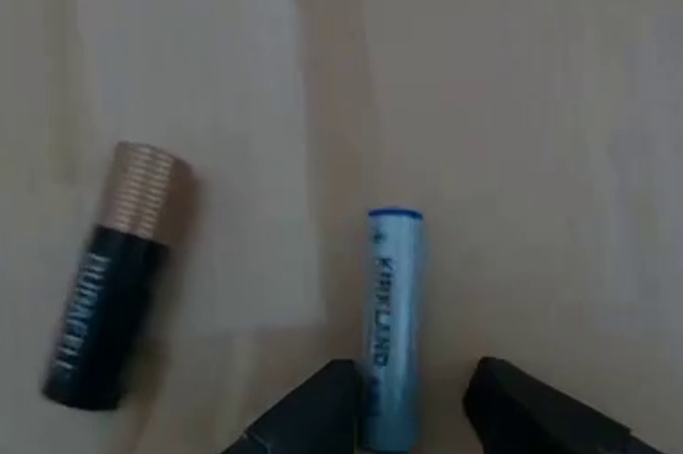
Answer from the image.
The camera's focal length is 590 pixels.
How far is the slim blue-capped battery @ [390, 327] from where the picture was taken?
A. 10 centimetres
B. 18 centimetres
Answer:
A
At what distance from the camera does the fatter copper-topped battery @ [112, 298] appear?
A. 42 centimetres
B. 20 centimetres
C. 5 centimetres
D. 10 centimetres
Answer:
D
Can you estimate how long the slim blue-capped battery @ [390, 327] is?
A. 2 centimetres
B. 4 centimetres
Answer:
B
